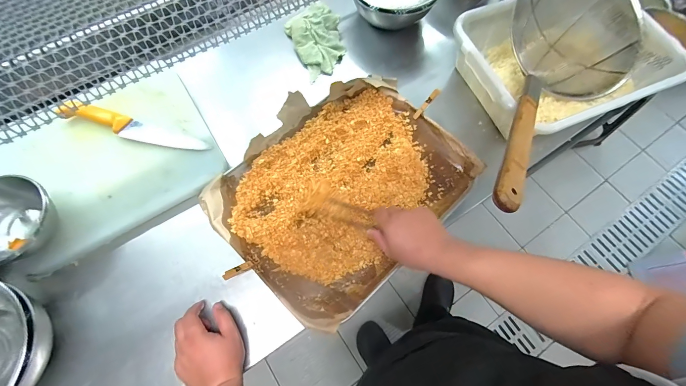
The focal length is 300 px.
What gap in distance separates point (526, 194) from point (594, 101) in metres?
1.15

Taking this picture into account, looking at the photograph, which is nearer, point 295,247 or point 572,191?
point 295,247

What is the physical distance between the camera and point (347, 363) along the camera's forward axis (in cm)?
134.1

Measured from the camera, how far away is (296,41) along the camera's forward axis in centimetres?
75.2

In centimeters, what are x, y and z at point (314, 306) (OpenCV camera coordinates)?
(-5.0, 19.8, 52.7)

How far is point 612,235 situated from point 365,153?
1.73m

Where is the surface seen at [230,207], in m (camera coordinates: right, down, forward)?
(-0.222, 0.029, 0.596)

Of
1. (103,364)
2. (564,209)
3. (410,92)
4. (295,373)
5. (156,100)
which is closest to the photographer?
(103,364)

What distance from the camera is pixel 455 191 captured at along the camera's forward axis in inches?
24.54

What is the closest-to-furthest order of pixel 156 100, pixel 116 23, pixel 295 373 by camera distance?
1. pixel 116 23
2. pixel 156 100
3. pixel 295 373

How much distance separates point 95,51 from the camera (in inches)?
9.66

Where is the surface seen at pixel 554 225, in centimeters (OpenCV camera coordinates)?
(113.6, 17.5, 163.0)

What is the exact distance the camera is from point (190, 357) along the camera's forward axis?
465 mm

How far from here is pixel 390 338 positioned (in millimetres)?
1375

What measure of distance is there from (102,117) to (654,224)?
2508 millimetres

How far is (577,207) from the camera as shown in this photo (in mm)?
1660

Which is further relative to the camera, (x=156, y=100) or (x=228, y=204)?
(x=156, y=100)

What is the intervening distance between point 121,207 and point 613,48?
122.6cm

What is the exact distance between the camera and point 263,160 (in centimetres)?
63.2

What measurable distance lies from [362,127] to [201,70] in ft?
1.43

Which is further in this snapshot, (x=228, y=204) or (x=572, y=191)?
(x=572, y=191)

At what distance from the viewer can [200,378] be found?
1.524ft

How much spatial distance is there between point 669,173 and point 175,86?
266.1 cm
